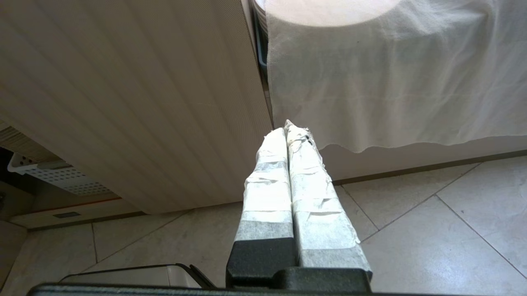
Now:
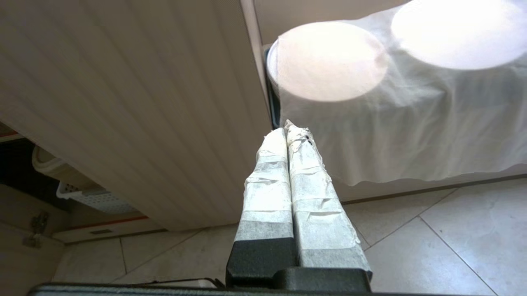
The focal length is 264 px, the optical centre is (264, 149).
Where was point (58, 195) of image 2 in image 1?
[10, 169]
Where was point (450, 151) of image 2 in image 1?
[481, 107]
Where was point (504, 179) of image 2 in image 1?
out of view
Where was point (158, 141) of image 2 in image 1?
[105, 79]
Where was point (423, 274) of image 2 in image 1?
[442, 262]
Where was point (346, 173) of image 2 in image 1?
[352, 136]
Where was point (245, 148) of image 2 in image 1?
[222, 92]
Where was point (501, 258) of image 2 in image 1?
out of view
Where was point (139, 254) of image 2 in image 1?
[112, 241]
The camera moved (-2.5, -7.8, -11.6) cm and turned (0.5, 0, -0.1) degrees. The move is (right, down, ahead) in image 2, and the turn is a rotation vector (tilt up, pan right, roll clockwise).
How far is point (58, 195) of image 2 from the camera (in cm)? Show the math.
Same point in image 1: (10, 169)
Lens distortion: small
With the camera's turn undone = (10, 169) rotated by (-0.5, 0, 0.1) degrees = (10, 171)
Parallax in x = 10 − 58 = -48 px
Pixels from centre = 10 − 264 = -254 px
Depth = (focal length × move right − pixels from centre × move ahead) ÷ parallax = (264 × (-2.5) − (-254) × (-11.6)) ÷ (-48) = (-660 − 2946.4) ÷ (-48) = -3606.4 ÷ (-48) = 75.1 cm
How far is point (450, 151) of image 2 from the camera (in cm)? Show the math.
Same point in image 1: (481, 107)
Lens distortion: too large to triangulate
Depth by eye ≈ 58.7 cm
